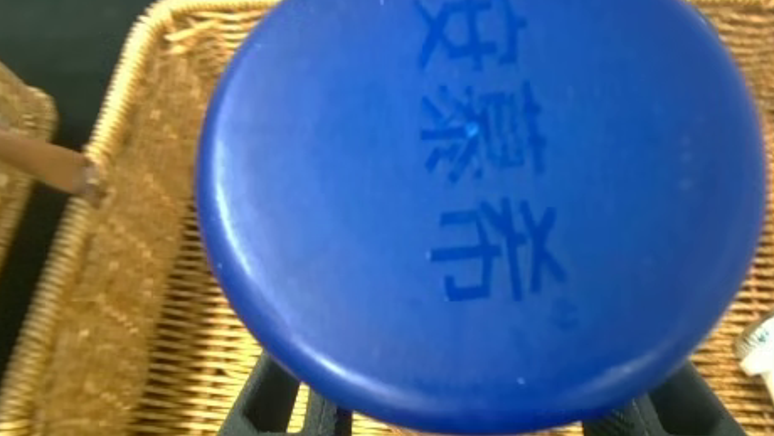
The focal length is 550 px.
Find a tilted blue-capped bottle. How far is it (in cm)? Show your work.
Pixel: (482, 197)
Opposite edges: (197, 208), (763, 208)
Size in pixels = 763 − 197 = 566 px
True size ≈ 6.2 cm
Depth = focal length × true size / size in pixels = 550 × 6.2 / 566 = 6.0 cm
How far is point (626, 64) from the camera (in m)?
0.06
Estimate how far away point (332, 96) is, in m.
0.06
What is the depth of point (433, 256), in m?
0.06
